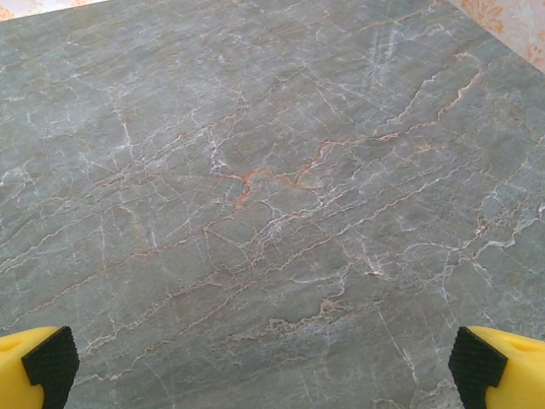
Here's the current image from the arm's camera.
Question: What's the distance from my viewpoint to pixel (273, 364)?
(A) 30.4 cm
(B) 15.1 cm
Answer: B

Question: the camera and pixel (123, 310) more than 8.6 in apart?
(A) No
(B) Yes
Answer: A

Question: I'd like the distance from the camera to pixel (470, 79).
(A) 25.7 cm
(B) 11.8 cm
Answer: A

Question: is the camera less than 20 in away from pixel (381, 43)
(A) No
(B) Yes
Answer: B

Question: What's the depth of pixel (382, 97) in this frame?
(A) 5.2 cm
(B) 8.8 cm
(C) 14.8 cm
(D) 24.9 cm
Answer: D

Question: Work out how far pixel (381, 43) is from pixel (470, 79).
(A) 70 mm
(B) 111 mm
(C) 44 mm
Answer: A

